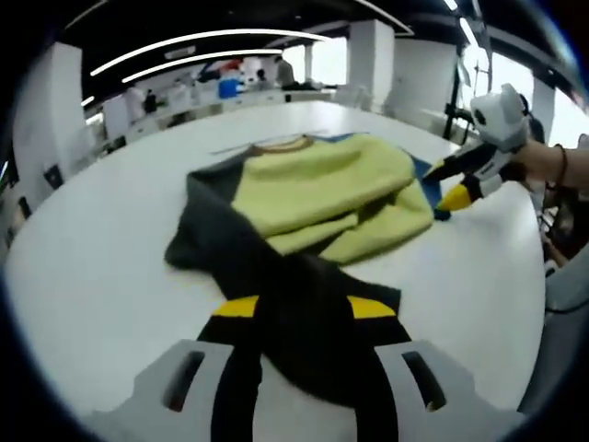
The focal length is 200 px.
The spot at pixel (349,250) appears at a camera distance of 15.5 cm.
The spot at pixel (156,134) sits 61.4 cm from the camera.
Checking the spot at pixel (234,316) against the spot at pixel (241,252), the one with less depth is the spot at pixel (234,316).
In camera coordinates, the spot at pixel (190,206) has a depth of 17.9 cm.
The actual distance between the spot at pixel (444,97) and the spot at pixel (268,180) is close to 464.2 cm.
